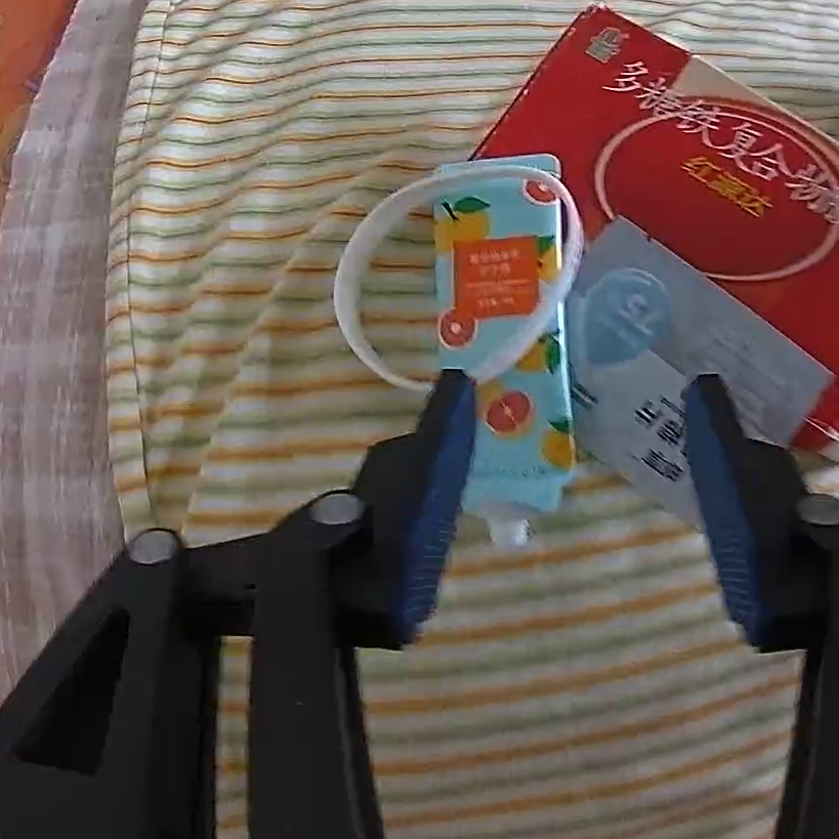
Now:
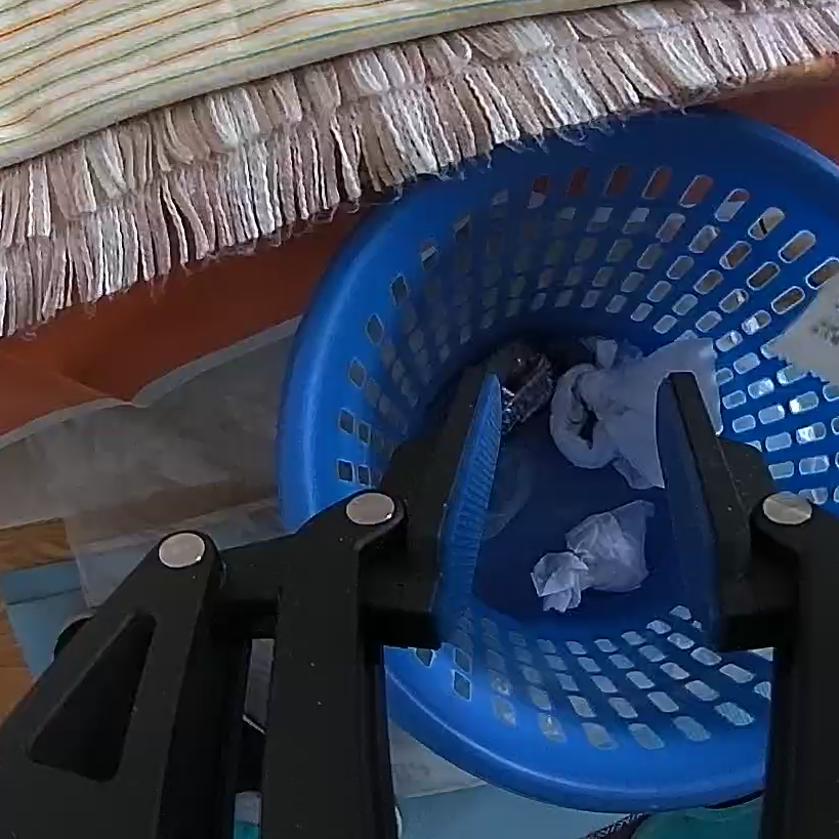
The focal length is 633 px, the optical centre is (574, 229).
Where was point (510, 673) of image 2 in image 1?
out of view
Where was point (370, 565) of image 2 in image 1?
on the gripper
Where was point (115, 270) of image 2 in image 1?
out of view
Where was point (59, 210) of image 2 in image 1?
out of view
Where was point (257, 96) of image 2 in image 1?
out of view
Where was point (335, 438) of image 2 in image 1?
out of view
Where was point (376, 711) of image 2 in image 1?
on the gripper
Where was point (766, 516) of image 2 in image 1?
on the gripper
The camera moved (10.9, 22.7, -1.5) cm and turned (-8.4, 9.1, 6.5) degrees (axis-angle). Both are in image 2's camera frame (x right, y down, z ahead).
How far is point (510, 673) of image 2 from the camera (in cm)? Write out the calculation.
Match in image 1: out of view, so can't triangulate
Estimated depth ≈ 21.8 cm
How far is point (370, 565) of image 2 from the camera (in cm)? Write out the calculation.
Match in image 1: it moves with the camera, so can't triangulate
Estimated depth ≈ 6.8 cm
